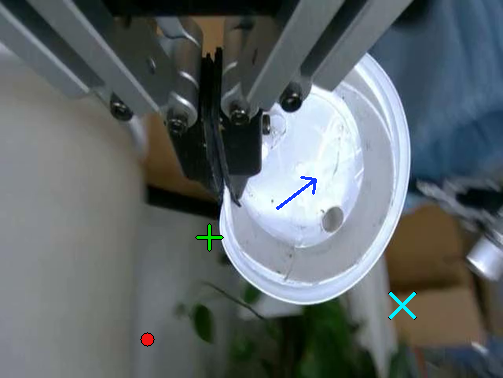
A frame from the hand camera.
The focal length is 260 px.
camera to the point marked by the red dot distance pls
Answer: Approximately 37 inches.
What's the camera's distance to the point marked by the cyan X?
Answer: Approximately 44 inches.
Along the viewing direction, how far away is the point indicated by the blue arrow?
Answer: Approximately 7 inches.
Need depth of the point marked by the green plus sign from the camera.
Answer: Approximately 48 inches.
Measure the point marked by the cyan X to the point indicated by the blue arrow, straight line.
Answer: Approximately 47 inches.
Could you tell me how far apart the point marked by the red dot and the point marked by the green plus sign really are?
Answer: Approximately 16 inches.
